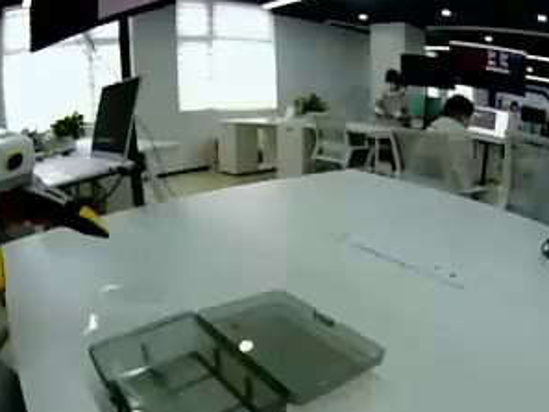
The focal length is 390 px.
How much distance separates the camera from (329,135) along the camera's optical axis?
151.78 inches

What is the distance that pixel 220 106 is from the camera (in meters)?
5.579

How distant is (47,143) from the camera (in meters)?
2.884

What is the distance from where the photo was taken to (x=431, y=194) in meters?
1.111

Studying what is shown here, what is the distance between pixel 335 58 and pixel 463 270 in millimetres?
6630

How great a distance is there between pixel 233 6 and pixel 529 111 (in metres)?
4.986

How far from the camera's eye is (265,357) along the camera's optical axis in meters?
0.335

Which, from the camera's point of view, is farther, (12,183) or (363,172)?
(363,172)

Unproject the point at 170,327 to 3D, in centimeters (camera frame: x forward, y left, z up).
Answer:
(36.2, 10.3, -11.8)

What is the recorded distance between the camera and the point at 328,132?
152.15 inches

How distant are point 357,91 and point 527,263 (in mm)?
6746

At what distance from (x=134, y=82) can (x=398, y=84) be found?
3651 millimetres

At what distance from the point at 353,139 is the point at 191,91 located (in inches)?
101.88

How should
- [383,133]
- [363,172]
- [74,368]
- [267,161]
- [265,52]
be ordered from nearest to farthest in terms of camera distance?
[74,368] < [363,172] < [383,133] < [267,161] < [265,52]

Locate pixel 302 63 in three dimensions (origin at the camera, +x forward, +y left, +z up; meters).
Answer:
(6.203, -0.462, 2.391)

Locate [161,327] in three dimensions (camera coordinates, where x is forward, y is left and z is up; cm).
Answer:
(35.5, 11.0, -11.6)

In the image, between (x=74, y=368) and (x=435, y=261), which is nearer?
(x=74, y=368)

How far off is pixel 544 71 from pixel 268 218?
22.925ft

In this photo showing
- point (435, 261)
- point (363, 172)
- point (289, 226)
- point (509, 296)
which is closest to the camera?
point (509, 296)

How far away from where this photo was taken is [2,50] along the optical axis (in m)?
3.815

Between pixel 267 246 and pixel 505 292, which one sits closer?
pixel 505 292

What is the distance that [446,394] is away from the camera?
1.024 feet

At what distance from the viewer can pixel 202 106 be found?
17.769 feet
